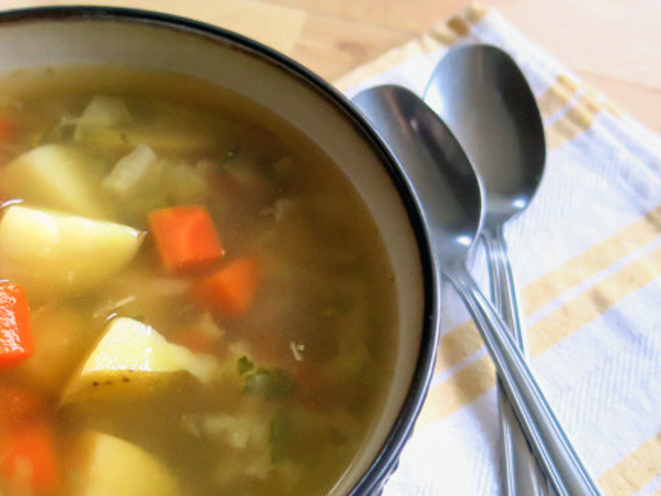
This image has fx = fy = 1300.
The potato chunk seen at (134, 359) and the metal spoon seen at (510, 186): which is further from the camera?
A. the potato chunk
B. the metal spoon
B
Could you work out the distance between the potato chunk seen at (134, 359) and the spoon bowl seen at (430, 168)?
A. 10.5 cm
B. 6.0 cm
A
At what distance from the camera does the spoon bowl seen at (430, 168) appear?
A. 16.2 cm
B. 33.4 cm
B
